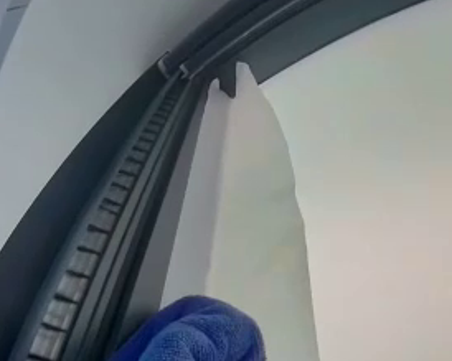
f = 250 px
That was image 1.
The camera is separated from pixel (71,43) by 0.399 m.
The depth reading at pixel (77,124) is 0.496 m.
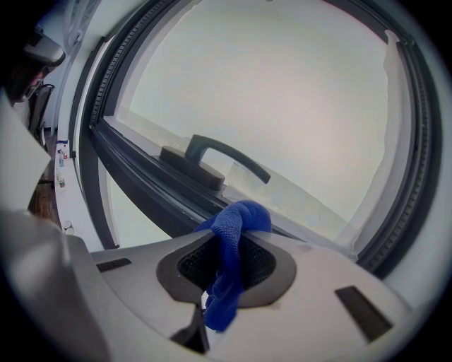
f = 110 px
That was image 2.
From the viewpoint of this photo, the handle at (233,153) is 0.136 m away.
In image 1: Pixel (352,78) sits 0.220 m from the camera.
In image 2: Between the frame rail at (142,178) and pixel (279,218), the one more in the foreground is the frame rail at (142,178).
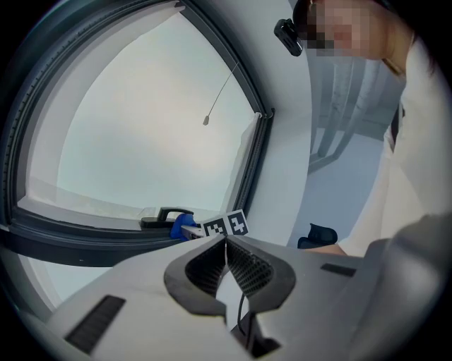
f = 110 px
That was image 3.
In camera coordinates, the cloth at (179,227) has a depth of 0.296 m.
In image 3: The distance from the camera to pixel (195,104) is 0.312 m.
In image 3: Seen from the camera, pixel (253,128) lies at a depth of 0.613 m.
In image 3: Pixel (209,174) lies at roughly 0.444 m from the camera.
